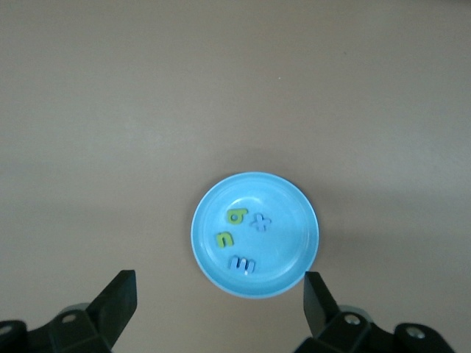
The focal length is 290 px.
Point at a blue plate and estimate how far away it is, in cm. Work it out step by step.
Location: (255, 228)
Edges: (191, 235), (318, 235)
Span in pixels = 318 − 191 = 127 px
True span ≈ 19.8 cm
Distance from the camera = focal length × true span ÷ span in pixels = 290 × 19.8 ÷ 127 = 45.2 cm
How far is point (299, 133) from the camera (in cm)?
46.1
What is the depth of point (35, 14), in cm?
46.7
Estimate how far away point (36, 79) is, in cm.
47.3
